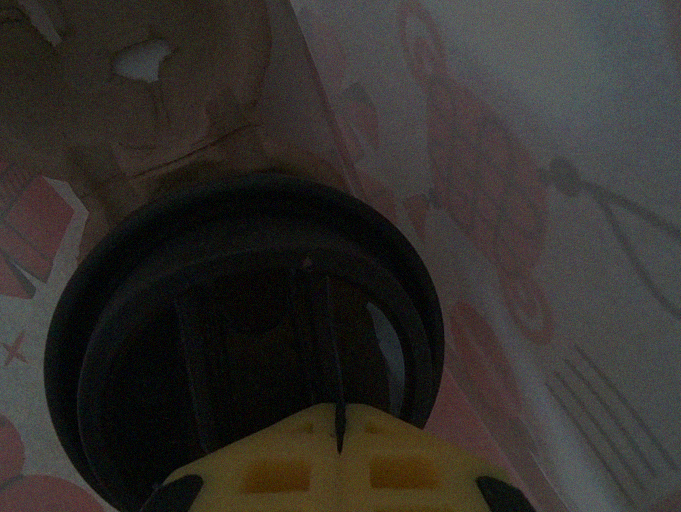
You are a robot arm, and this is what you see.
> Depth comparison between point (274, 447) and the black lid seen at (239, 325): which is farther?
The black lid seen at (239, 325).
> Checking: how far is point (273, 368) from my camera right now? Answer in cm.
Around 10.7 centimeters.
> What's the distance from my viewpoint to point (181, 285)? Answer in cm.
Roughly 8.2 centimeters.
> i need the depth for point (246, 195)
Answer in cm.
Depth: 9.7 centimeters.
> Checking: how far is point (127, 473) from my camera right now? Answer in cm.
Around 9.7 centimeters.
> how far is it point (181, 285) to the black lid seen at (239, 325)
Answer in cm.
2.7 centimeters or so.
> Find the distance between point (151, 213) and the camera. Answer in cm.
About 9.2 centimeters.
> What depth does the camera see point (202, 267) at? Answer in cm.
Its depth is about 8.2 centimeters.
